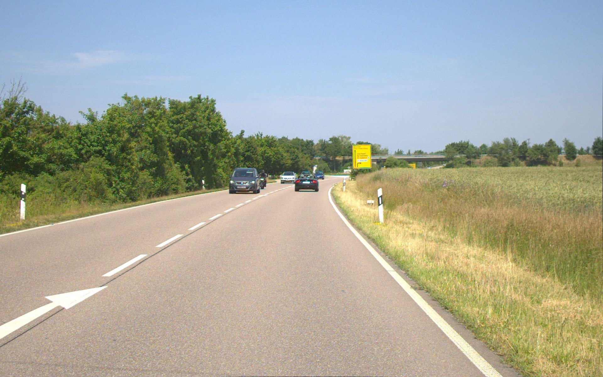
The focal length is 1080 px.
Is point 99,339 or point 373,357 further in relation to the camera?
point 99,339

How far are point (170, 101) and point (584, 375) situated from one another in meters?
58.3

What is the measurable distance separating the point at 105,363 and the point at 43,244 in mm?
13026

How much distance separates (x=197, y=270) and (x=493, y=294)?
5.04 meters

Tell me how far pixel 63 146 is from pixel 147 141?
11.0 metres

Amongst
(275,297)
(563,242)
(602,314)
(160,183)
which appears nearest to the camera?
(602,314)

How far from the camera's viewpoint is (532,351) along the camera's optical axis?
8.58 metres

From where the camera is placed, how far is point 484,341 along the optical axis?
976cm

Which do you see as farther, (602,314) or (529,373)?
(602,314)

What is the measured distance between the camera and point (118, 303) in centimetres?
1207

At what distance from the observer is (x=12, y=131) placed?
43428 mm

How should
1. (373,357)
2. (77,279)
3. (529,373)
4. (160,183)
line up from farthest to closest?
(160,183) > (77,279) > (373,357) > (529,373)

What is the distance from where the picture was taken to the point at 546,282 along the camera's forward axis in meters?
15.5

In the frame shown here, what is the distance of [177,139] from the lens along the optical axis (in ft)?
222

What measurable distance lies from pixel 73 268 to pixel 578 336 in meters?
8.70

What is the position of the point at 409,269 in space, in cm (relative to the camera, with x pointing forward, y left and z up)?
(1662, -170, -130)

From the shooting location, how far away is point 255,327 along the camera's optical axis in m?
10.4

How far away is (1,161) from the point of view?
44.4 m

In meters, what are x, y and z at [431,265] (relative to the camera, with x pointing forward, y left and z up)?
(16.29, -1.99, -1.22)

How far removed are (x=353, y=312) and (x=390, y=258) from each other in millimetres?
6952

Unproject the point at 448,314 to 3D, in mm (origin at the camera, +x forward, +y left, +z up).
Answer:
(11552, -1598, -1379)

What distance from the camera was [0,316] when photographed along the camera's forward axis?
10.9 metres

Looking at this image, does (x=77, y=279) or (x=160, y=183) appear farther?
(x=160, y=183)
